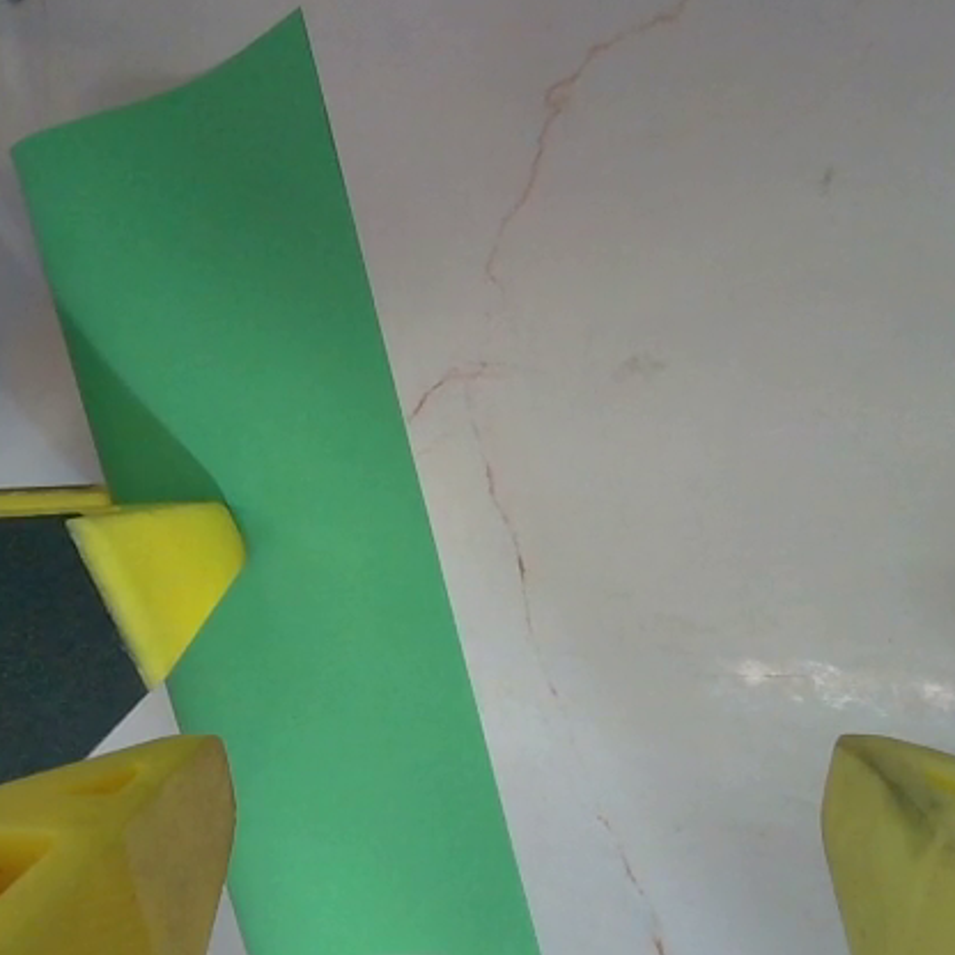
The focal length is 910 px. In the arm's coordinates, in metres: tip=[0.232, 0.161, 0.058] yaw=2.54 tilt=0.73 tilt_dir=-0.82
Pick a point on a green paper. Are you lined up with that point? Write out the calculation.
Green paper: at (191, 219)
Going straight down, the gripper lands at: (749, 618)
Offset right in the image ≈ -0.138 m
Offset up in the image ≈ 0.049 m
Image right, in the arm's axes = (cos(yaw), sin(yaw)) = (cos(2.54), sin(2.54)) = (-0.824, 0.566)
Image up, in the arm's axes = (-sin(yaw), cos(yaw)) = (-0.566, -0.824)
Move = offset right × image right + offset up × image up = -0.138 × (-0.824, 0.566) + 0.049 × (-0.566, -0.824) = (0.086, -0.118) m
Goal = tip + move = (0.232, 0.161) + (0.086, -0.118) = (0.318, 0.043) m
Length of the move = √(0.086² + (-0.118)²) = 0.146 m
Lined up (within 0.02 m)? 0.146 ≥ 0.02, so no
